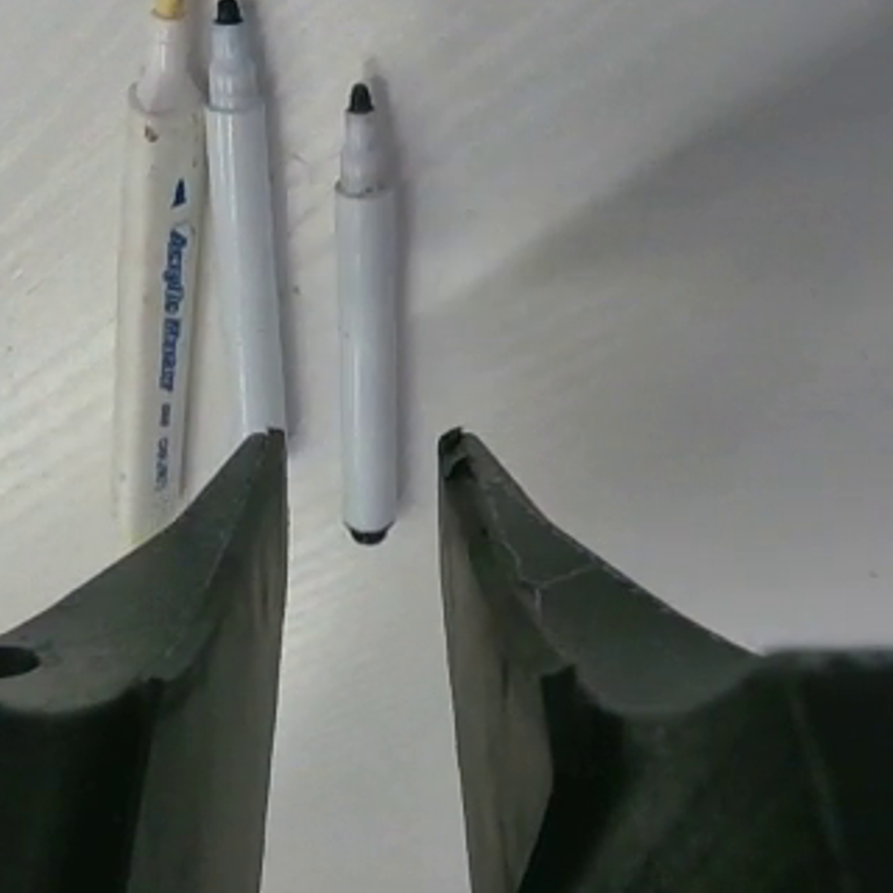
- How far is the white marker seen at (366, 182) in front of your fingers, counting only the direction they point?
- About 3.9 cm
